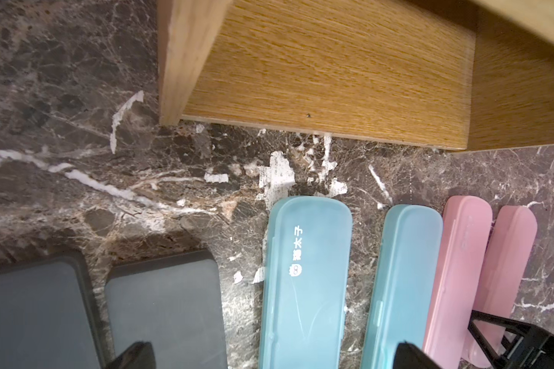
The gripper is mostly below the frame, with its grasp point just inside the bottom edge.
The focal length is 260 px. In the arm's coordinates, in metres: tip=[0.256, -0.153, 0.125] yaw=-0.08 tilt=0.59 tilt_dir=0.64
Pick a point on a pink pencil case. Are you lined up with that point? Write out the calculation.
Pink pencil case: at (467, 211)
Spot straight below the gripper: (214, 280)
Offset right in the picture ≈ 0.301 m
Offset up in the picture ≈ 0.032 m
Picture right, in the arm's axes = (cos(yaw), sin(yaw)) = (cos(-0.08), sin(-0.08)) = (0.997, -0.080)
Picture up, in the arm's axes = (-sin(yaw), cos(yaw)) = (0.080, 0.997)
Move = offset right × picture right + offset up × picture up = 0.301 × (0.997, -0.080) + 0.032 × (0.080, 0.997) = (0.303, 0.008) m
Target = tip + move = (0.256, -0.153) + (0.303, 0.008) = (0.559, -0.145) m
Length of the move = √(0.303² + 0.008²) = 0.303 m
Lined up (within 0.02 m)? 0.303 ≥ 0.02, so no
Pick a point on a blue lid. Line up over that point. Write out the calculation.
Blue lid: at (414, 224)
Spot straight below the gripper: (214, 280)
Offset right in the picture ≈ 0.209 m
Offset up in the picture ≈ 0.023 m
Picture right, in the arm's axes = (cos(yaw), sin(yaw)) = (cos(-0.08), sin(-0.08)) = (0.997, -0.080)
Picture up, in the arm's axes = (-sin(yaw), cos(yaw)) = (0.080, 0.997)
Move = offset right × picture right + offset up × picture up = 0.209 × (0.997, -0.080) + 0.023 × (0.080, 0.997) = (0.210, 0.006) m
Target = tip + move = (0.256, -0.153) + (0.210, 0.006) = (0.466, -0.147) m
Length of the move = √(0.210² + 0.006²) = 0.210 m
Lined up before the move (within 0.02 m)? 0.210 ≥ 0.02, so no
